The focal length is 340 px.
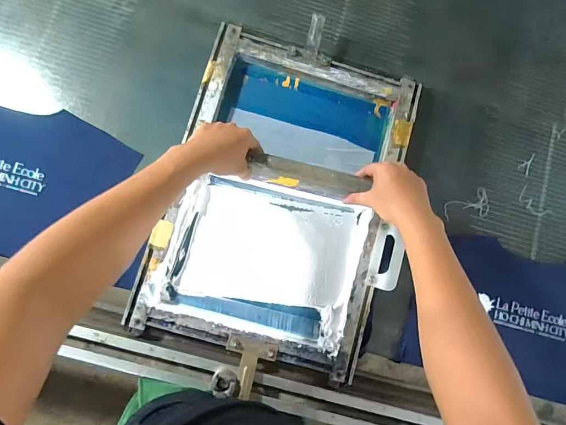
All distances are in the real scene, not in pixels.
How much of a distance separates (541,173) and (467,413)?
0.584 metres

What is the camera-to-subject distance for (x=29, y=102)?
633 millimetres

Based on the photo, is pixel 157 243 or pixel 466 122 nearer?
pixel 157 243

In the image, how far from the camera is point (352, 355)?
0.584 meters

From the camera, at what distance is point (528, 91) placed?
0.713 meters

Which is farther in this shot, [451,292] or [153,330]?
[153,330]

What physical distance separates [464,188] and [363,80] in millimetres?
292

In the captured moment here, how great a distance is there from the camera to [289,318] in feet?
1.998

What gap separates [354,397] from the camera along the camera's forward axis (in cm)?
58.3

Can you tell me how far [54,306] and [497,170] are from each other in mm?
754

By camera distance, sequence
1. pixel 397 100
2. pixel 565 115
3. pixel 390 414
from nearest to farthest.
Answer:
1. pixel 390 414
2. pixel 397 100
3. pixel 565 115

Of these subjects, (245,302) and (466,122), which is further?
(466,122)

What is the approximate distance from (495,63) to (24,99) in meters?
0.955

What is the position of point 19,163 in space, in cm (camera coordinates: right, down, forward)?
(-47.1, -8.7, 60.5)

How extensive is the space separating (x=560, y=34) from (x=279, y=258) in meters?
0.779

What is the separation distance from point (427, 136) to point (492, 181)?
0.156 meters

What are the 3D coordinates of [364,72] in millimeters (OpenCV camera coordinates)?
(157, -268, 653)

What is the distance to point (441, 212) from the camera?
2.180 ft

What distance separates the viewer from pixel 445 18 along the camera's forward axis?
2.432 feet

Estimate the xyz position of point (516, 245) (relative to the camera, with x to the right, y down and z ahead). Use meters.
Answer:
(0.458, 0.064, 0.665)

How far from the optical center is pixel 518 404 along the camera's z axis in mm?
298

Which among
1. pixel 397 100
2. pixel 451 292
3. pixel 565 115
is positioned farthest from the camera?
pixel 565 115

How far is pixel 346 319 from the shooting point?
23.32 inches
